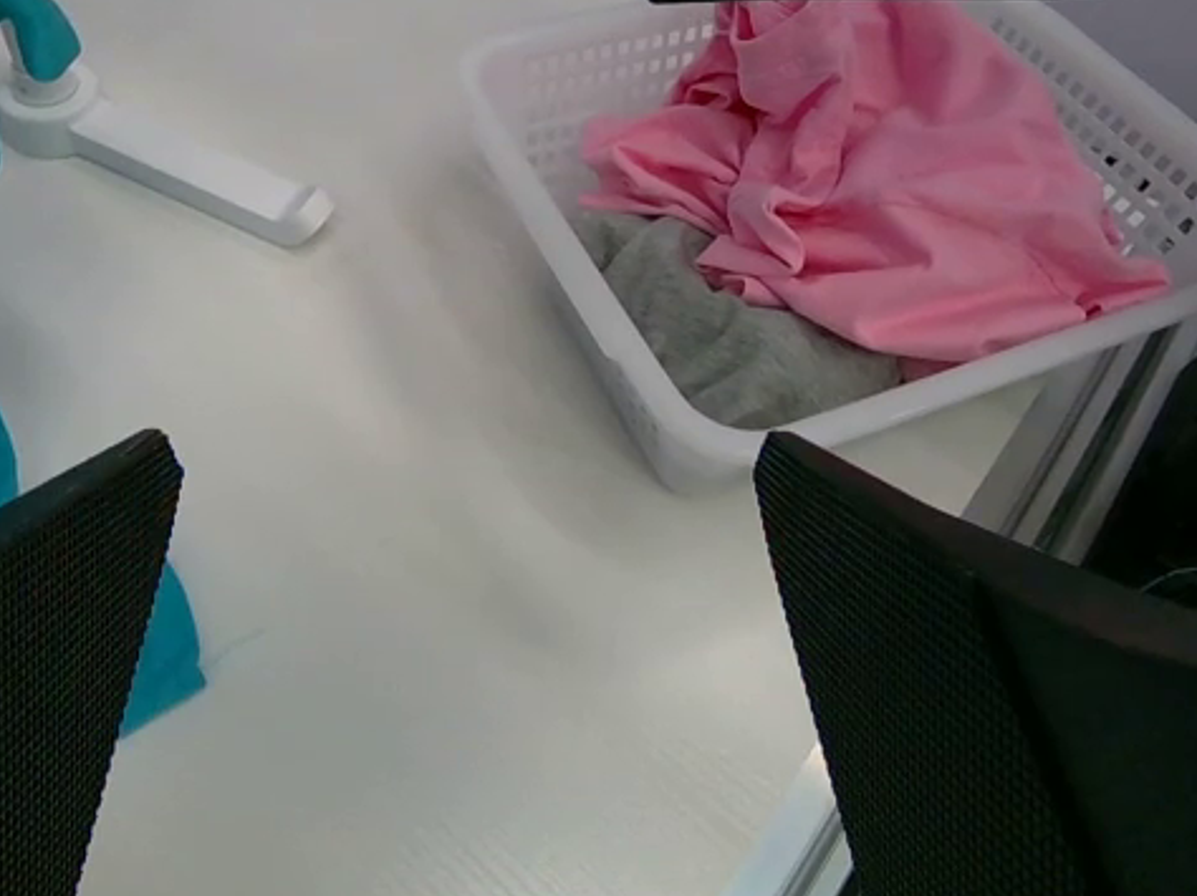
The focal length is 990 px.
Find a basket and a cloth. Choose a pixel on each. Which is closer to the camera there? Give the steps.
Basket: at (1188, 200), depth ~ 48.4 cm
Cloth: at (885, 180), depth ~ 42.5 cm
Comparison: 42.5 < 48.4
Answer: cloth
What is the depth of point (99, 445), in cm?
44.6
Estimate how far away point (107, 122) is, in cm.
54.7
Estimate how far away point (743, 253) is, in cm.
43.3
